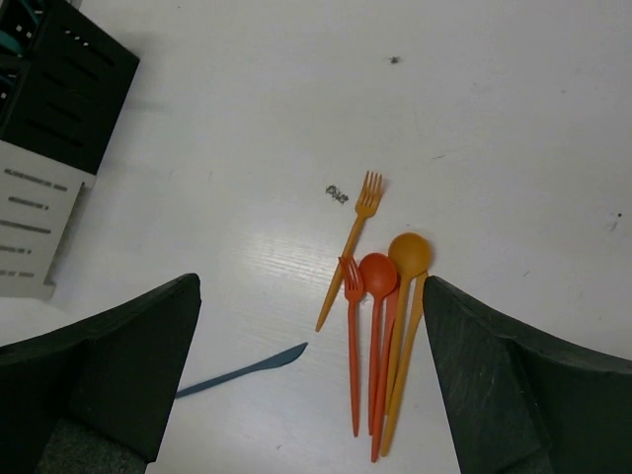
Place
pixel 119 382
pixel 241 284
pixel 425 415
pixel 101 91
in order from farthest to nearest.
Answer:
pixel 101 91 → pixel 241 284 → pixel 425 415 → pixel 119 382

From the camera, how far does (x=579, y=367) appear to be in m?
0.062

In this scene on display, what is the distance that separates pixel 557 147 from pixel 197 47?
479mm

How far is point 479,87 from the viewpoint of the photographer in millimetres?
403

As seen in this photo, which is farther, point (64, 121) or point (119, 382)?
point (64, 121)

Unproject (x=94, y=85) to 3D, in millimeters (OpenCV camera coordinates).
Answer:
(-317, -205, 527)

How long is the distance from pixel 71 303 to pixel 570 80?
0.662 m

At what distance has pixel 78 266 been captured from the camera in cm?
54.4

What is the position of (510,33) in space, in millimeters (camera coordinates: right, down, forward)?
(195, -212, 403)

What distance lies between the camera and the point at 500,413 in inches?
3.27

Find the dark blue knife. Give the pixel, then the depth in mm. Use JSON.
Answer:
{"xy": [247, 368], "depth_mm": 428}

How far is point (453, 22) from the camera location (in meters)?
0.426

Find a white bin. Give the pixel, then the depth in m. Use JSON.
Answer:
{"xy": [30, 217], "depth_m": 0.495}

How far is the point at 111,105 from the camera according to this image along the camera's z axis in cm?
55.6

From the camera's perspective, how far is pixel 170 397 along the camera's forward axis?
12.3 centimetres

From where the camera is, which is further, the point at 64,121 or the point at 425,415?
the point at 64,121

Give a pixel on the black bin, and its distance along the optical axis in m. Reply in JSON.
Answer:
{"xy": [59, 84], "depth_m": 0.488}

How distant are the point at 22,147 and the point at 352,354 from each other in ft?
1.517

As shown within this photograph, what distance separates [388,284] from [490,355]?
29.7 centimetres

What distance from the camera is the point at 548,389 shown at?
65 mm
